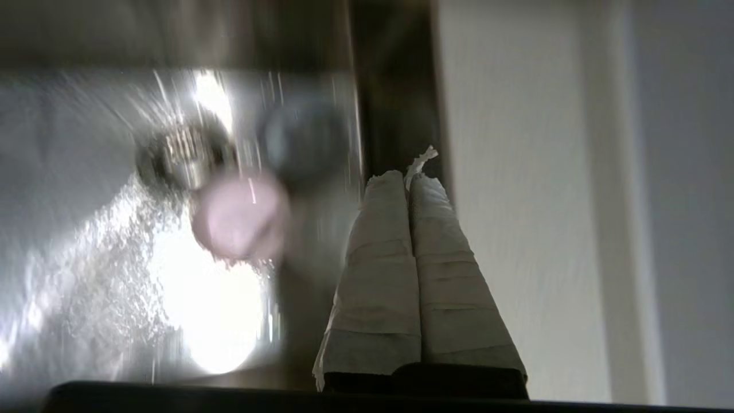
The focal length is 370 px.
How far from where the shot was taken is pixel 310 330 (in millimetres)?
490

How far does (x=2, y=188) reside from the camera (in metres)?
0.402

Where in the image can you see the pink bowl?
[240,217]
